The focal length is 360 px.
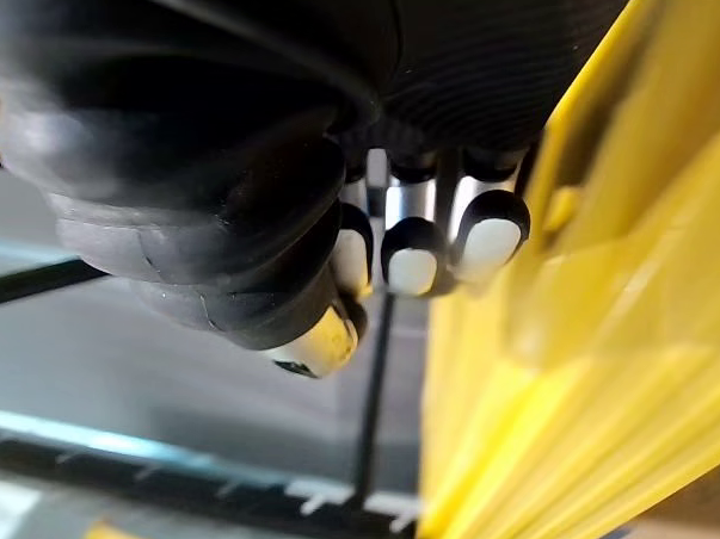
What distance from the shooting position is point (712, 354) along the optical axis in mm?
114

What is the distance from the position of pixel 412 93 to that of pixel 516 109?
0.025 meters

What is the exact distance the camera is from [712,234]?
12.3cm

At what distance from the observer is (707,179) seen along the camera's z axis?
0.126m

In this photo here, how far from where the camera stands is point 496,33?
61 millimetres

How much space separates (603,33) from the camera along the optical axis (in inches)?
2.72

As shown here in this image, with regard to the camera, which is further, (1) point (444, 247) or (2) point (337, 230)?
(1) point (444, 247)

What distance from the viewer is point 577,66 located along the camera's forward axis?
74 millimetres

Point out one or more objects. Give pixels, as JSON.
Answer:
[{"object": "yellow shelf", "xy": [577, 344]}]

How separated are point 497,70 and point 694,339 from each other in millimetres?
118

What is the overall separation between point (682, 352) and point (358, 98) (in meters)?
0.139

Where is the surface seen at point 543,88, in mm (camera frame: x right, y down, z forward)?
(38, -37, 77)

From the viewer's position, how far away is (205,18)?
0.134 ft

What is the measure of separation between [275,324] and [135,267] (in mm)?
30

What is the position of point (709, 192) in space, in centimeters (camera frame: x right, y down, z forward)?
(11.8, -2.6, 12.5)

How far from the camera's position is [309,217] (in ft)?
0.232

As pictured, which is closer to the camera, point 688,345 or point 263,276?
point 263,276

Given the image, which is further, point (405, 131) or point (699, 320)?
point (699, 320)
